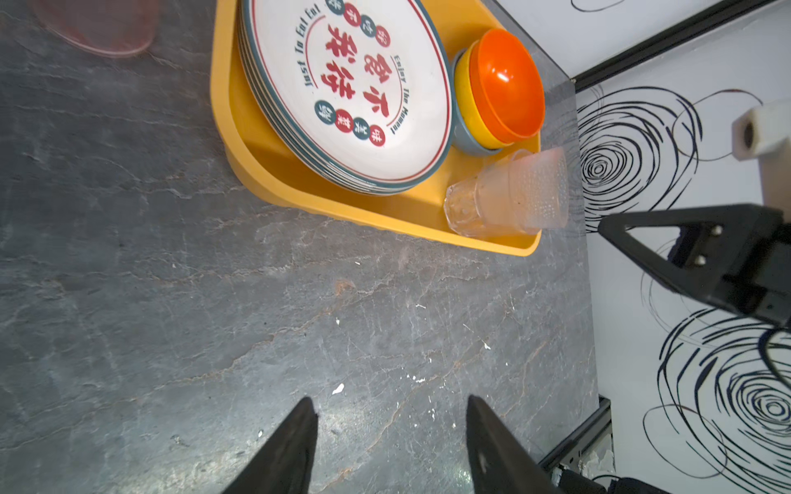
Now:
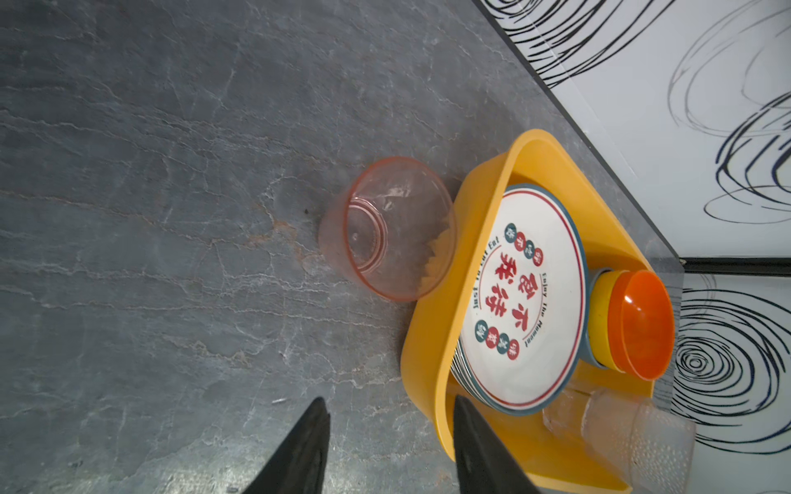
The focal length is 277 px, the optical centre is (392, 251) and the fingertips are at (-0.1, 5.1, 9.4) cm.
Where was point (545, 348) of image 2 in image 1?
[417, 135]
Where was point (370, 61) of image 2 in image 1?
out of view
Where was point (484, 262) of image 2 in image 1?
[304, 32]
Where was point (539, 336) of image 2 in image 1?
[407, 123]
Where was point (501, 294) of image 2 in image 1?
[343, 74]
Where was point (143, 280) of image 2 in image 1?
out of view
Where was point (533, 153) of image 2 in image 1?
out of view
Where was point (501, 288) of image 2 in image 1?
[341, 67]
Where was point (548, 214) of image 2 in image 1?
out of view
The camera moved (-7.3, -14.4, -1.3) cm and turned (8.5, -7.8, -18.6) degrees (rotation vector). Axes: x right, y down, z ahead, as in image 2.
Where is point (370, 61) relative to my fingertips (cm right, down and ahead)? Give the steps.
In image 1: out of view, so can't triangulate
Estimated depth: about 22.8 cm
Right of the camera: about -1.8 cm
Down from the camera: about -14.7 cm
From the fingertips = (right, down, depth) - fingertips = (-1.8, -14.7, 22.8) - (-0.1, 5.1, 9.4) = (-1.7, -19.8, 13.4) cm
Between the fingers? no
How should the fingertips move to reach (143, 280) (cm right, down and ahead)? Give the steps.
In image 1: out of view, so can't triangulate
Estimated depth: about 15.4 cm
Right of the camera = (x - centre x) * depth / focal length = (143 - 392) * 15.4 / 277 = -13.8 cm
Down from the camera = (y - centre y) * depth / focal length = (280 - 251) * 15.4 / 277 = 1.6 cm
From the fingertips = (right, down, depth) - fingertips = (-13.8, 1.6, 15.4) - (-0.1, 5.1, 9.4) = (-13.7, -3.5, 6.0) cm
Between the fingers? no
